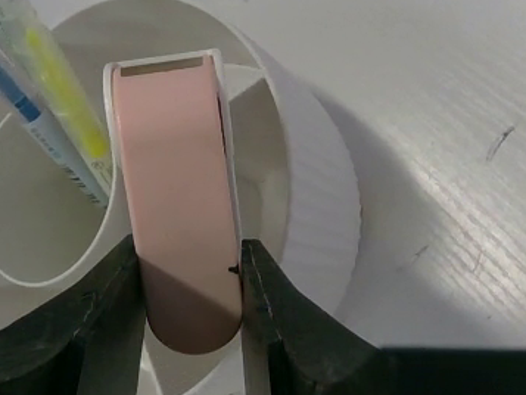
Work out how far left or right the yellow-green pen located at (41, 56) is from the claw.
4.3cm to the left.

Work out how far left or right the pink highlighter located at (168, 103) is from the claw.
0.4cm to the left.

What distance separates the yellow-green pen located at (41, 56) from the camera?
16.1cm.

